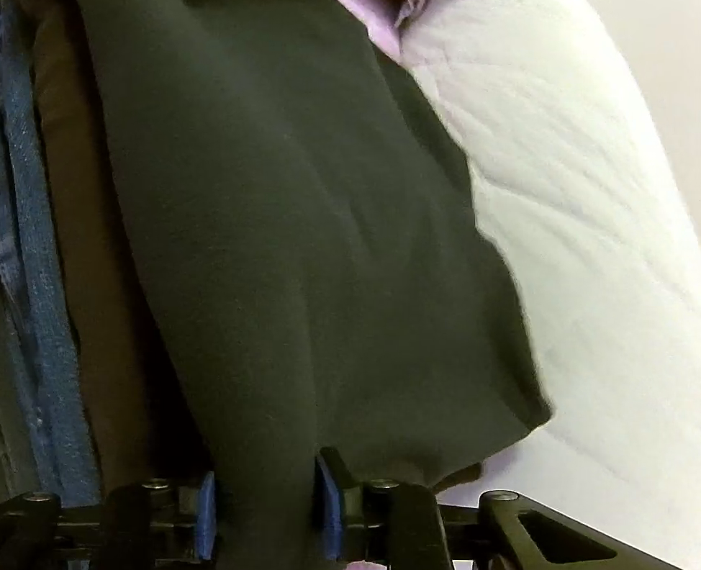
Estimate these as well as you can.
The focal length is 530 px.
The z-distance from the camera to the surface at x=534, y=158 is 48.3 centimetres.
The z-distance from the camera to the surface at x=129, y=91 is 13.9 centimetres.
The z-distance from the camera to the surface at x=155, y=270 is 12.9 centimetres.
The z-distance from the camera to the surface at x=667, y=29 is 70.9 centimetres.
